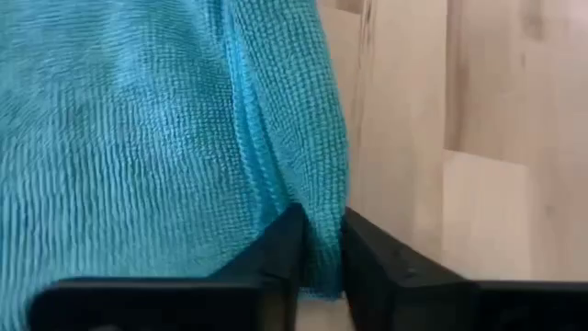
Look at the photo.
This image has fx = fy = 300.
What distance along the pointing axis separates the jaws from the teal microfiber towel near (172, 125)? 0.6 cm
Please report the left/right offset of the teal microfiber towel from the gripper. left: 5.4 cm
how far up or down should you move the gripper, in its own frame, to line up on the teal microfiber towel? up: 3.4 cm
